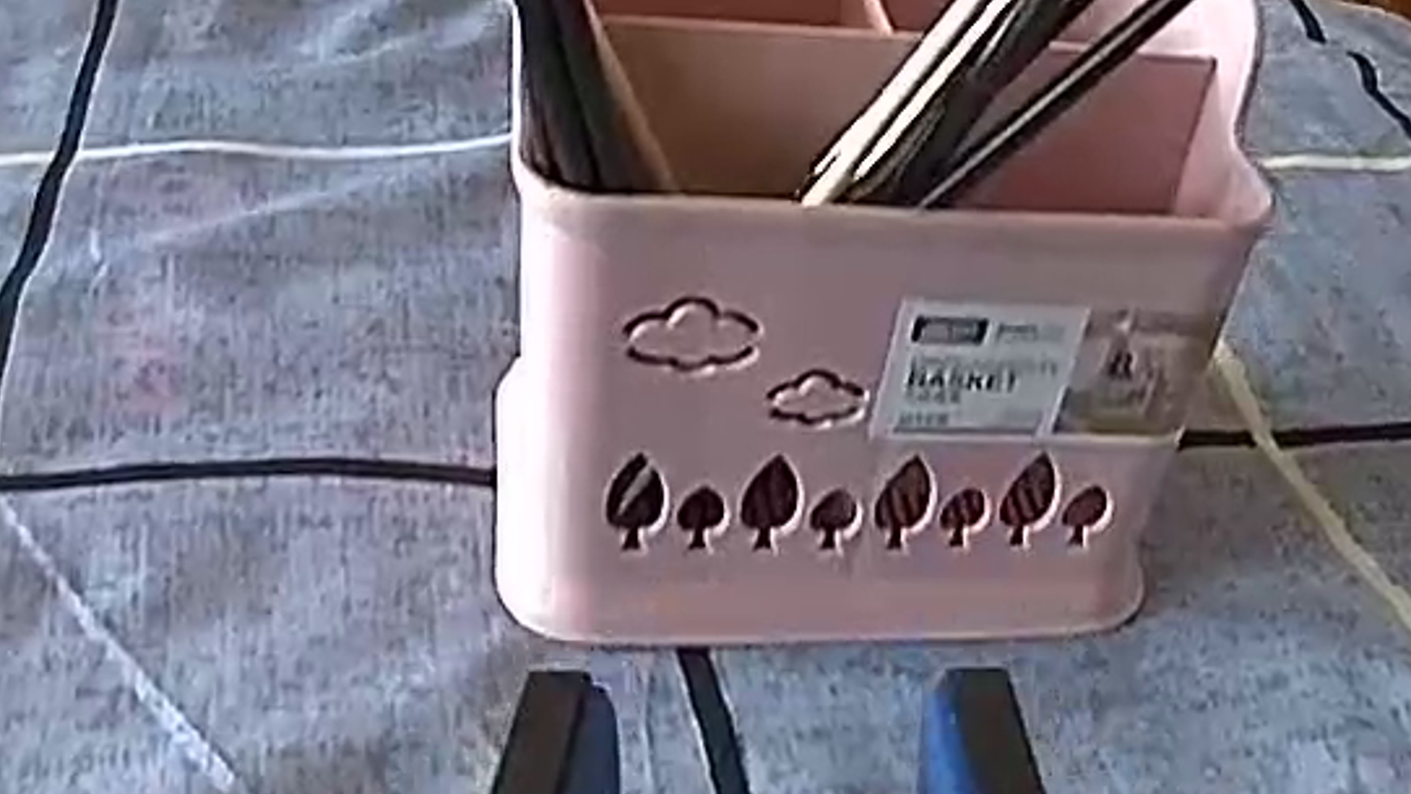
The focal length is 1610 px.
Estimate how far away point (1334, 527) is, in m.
0.40
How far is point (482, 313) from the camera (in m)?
0.43
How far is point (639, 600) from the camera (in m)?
0.34
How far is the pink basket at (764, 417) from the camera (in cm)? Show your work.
Real size ~ 14.0 cm
Edges: (523, 240), (1234, 289)
Size in the image = sqrt((1234 - 523)**2 + (289 - 240)**2) = 713 px
Distance from the camera = focal length * real size / size in the image = 1610 * 14.0 / 713 = 31.6 cm
